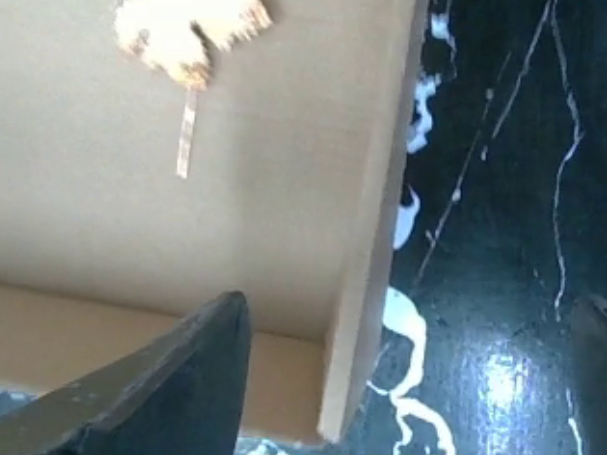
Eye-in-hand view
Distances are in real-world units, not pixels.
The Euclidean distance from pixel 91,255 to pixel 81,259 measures 0.4 cm.
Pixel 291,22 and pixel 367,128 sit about 3.8 cm from each other.
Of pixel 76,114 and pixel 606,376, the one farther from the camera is pixel 76,114.
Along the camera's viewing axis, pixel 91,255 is 25.1 cm out.
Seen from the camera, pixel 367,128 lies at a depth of 22.2 cm.
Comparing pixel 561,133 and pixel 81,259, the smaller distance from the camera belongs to pixel 561,133.
